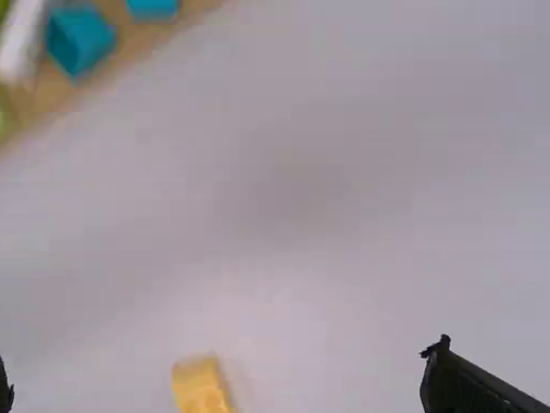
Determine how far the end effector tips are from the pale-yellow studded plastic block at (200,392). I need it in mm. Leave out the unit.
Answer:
215
